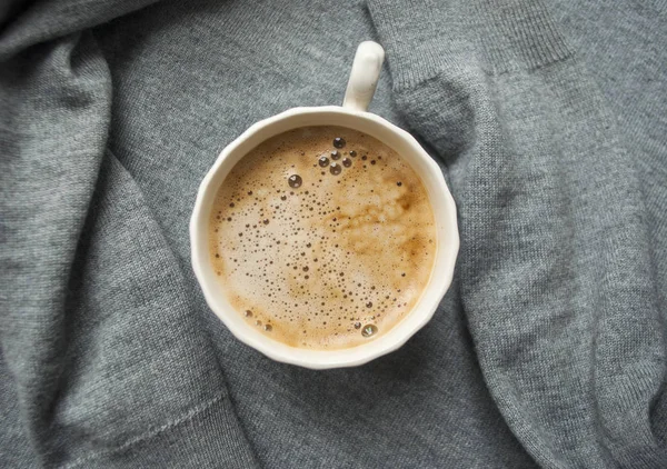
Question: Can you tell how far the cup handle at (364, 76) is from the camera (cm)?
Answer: I'd say 32.2 cm.

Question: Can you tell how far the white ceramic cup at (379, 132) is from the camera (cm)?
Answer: I'd say 34.1 cm.

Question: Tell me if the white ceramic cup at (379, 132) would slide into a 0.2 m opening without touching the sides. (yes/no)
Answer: yes

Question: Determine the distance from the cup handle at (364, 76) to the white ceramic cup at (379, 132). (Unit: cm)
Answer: roughly 2.6 cm

